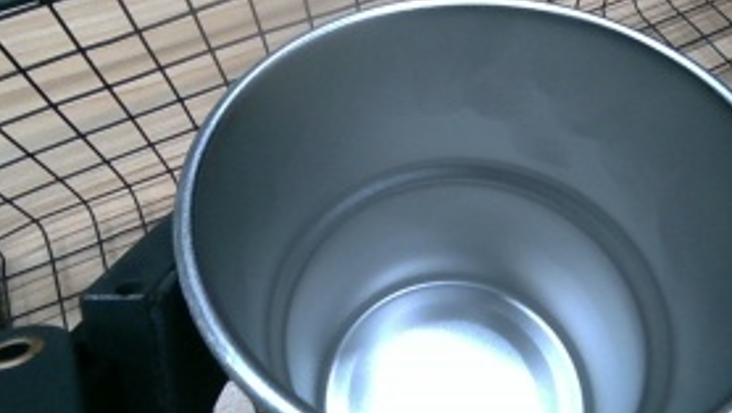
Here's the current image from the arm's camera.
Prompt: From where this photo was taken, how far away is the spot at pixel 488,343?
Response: 12.2 cm

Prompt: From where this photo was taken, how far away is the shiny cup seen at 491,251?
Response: 12.4 cm

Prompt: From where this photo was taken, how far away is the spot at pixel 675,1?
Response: 20.1 cm

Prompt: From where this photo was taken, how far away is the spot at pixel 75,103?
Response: 19.9 cm

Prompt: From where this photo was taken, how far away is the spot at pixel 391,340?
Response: 12.5 cm

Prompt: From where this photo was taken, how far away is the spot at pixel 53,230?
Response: 17.6 cm

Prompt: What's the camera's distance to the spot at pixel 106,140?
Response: 19.1 cm

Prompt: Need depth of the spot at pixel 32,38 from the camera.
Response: 21.6 cm

